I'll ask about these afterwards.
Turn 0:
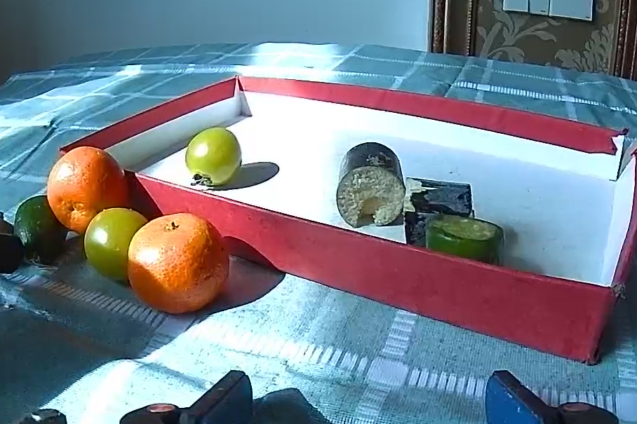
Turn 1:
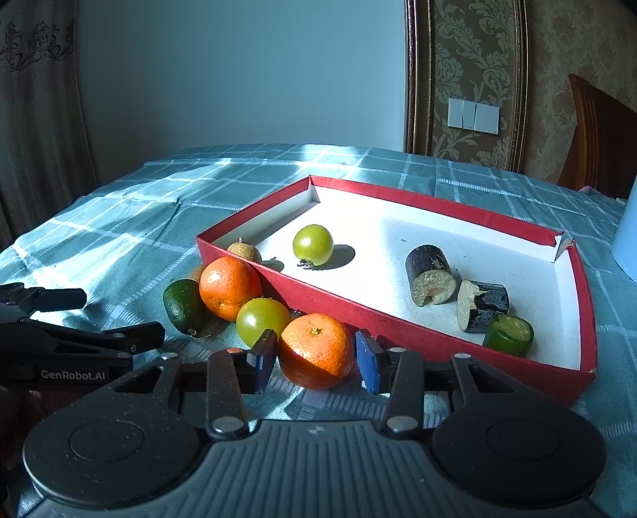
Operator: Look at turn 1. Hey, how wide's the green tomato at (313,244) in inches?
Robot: 1.3 inches
